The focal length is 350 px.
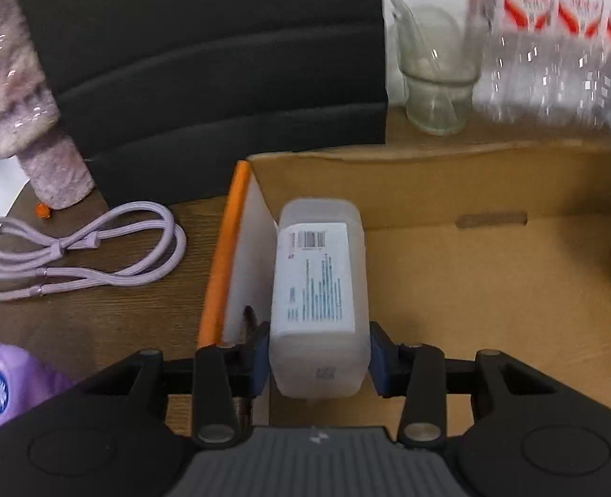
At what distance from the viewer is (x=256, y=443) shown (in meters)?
0.057

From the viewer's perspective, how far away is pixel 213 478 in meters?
0.047

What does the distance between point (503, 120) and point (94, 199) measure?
17.13 inches

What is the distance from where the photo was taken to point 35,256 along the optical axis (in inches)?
10.49

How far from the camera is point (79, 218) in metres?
0.309

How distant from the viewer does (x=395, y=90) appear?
0.312 metres

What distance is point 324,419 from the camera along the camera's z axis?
0.168 metres

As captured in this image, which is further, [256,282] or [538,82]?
[538,82]

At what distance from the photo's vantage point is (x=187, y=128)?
9.64 inches

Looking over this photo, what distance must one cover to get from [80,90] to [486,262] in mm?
315

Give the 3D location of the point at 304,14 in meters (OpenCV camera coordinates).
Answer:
(-0.002, -0.143, 0.182)

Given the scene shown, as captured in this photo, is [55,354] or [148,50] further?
[55,354]

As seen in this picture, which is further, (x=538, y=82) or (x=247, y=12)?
(x=538, y=82)

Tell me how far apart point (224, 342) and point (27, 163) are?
312 mm

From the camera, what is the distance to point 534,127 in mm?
297

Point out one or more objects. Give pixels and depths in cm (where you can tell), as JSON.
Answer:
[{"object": "black paper bag", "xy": [199, 49], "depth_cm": 19.9}, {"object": "open cardboard box", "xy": [487, 305], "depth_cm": 19.1}, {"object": "lilac cable", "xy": [92, 240]}, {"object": "glass cup", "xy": [436, 72]}, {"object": "vase", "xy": [15, 101]}, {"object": "printed label", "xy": [320, 295], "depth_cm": 13.4}]

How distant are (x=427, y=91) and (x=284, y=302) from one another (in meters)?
0.248

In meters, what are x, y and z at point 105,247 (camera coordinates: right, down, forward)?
(-0.175, 0.000, 0.273)
